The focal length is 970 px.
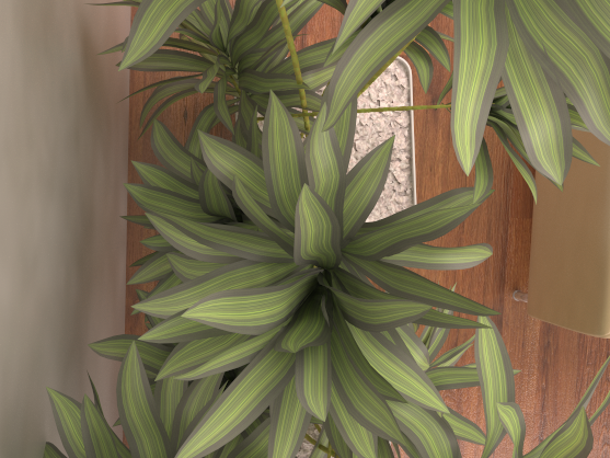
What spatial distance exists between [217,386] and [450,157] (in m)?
1.35

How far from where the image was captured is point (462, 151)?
1064mm

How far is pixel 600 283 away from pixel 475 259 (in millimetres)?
397

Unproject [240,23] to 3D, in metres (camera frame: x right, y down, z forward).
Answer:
(-0.12, -0.40, 1.98)

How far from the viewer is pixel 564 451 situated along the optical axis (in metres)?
1.29

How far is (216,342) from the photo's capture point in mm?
1403

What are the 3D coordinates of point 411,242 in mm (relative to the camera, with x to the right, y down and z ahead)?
(159, 20, 1445)

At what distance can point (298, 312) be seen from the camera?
1.34m

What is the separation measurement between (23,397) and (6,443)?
0.11m

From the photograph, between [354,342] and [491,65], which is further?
[354,342]

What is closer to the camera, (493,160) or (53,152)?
(53,152)

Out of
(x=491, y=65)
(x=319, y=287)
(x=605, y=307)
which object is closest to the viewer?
(x=491, y=65)

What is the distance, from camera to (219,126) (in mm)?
2661

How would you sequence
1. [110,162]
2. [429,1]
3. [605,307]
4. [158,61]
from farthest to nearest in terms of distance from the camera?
[110,162]
[158,61]
[605,307]
[429,1]

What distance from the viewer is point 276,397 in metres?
1.27

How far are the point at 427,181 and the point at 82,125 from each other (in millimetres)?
1011

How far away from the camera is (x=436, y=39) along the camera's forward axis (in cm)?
170

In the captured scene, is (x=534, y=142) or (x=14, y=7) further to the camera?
(x=14, y=7)

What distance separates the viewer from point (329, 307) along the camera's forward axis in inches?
53.4

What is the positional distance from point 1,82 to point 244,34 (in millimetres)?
669

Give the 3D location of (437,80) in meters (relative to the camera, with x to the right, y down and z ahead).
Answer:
(0.36, -0.40, 2.68)

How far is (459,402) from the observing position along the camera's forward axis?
105 inches

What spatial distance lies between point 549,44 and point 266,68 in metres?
1.14
